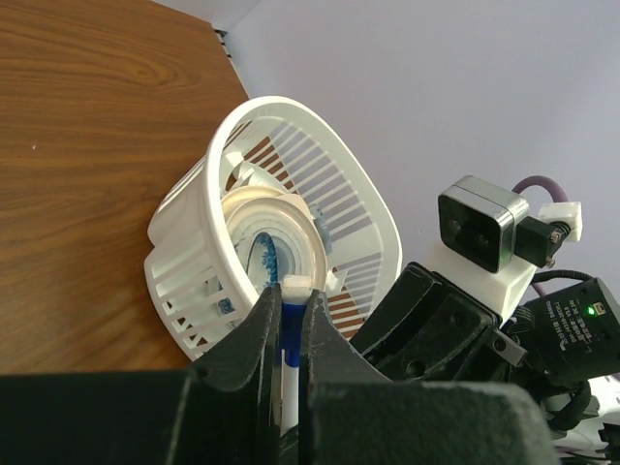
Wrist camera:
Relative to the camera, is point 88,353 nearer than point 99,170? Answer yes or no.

Yes.

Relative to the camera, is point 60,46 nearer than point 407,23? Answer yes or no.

Yes.

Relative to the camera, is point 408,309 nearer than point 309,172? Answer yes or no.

Yes.

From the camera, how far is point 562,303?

236 mm.

